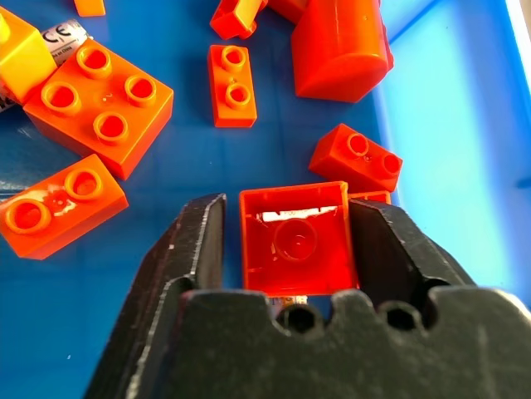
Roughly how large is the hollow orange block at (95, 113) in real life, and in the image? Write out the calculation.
Physical span ≈ 3.2 cm
Opposite edges: (73, 150), (128, 62)
Span in the image = √((128 - 73)² + (150 - 62)²) = 104 px
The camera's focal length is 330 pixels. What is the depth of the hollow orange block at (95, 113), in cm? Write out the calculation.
Depth = focal length × physical span / span in the image = 330 × 3.2 / 104 = 10.2 cm
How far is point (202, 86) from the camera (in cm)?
12.6
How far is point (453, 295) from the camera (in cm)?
5.9
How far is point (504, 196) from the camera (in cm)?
9.7
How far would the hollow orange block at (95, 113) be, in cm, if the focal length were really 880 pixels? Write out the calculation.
Depth = focal length × physical span / span in the image = 880 × 3.2 / 104 = 27.1 cm
